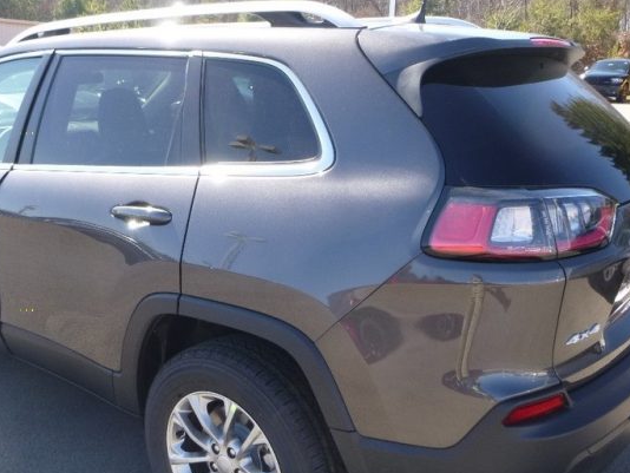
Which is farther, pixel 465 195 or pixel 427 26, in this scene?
pixel 427 26

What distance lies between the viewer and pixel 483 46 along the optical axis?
2.25 metres

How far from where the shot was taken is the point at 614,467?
3.17 meters

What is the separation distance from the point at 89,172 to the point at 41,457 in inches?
52.4

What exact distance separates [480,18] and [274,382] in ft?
181

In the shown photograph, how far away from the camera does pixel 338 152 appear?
2169mm

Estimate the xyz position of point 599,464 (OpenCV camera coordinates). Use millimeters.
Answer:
(855, 687, 2203)

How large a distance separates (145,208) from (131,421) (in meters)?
1.44

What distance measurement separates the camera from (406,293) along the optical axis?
1.96m

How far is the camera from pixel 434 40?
87.1 inches

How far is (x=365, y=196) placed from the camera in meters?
2.06

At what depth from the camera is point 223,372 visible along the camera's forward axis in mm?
2293

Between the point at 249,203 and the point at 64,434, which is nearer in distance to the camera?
the point at 249,203

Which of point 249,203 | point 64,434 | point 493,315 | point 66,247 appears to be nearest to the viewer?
point 493,315

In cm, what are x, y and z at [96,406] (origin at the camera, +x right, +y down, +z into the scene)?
(-113, 88, 358)

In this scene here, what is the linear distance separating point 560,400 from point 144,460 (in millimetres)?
1877

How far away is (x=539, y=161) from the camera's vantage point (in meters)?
2.08

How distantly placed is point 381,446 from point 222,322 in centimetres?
63

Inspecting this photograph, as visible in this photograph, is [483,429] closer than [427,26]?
Yes

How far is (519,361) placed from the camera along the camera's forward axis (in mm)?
1949

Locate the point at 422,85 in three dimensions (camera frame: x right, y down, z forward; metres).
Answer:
(0.31, -0.44, 2.13)

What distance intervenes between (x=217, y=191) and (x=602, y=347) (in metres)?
1.29

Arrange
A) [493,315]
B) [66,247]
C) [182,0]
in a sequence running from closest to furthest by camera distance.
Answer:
[493,315] < [66,247] < [182,0]
